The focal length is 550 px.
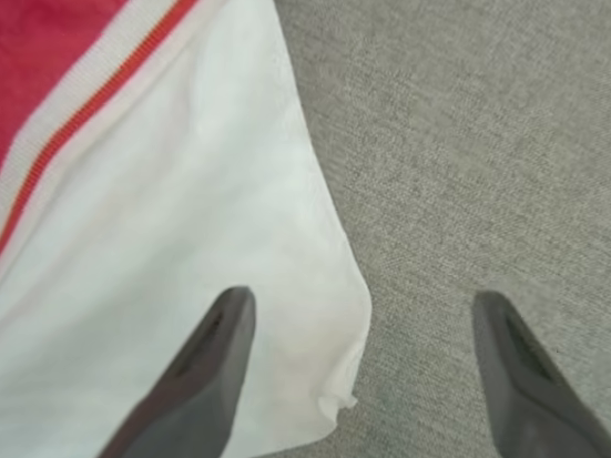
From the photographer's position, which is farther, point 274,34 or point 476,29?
point 476,29

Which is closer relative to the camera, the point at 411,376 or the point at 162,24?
the point at 162,24

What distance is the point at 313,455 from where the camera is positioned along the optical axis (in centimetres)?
15.2

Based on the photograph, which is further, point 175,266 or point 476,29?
point 476,29

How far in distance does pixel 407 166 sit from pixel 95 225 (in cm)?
8.5

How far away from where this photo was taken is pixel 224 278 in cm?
14.2

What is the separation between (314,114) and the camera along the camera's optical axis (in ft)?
0.52

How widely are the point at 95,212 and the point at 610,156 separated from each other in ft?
0.48

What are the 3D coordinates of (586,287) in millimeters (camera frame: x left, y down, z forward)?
(-84, 18, 157)

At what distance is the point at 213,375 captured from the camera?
8.4 centimetres

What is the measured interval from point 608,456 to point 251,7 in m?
0.12

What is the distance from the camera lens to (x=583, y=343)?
0.510ft

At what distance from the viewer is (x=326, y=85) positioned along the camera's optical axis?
16.1 cm

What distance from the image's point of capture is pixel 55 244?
13.4 cm

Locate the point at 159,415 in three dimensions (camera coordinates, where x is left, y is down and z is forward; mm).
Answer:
(20, 26, 75)

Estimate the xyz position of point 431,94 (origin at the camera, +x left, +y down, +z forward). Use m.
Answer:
(-0.038, -0.040, 0.162)

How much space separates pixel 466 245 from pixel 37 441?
126 millimetres

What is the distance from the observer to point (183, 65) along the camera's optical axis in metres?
0.13

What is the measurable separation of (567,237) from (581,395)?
4.7 centimetres

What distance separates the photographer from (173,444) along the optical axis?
0.238 feet

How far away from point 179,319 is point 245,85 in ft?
0.20
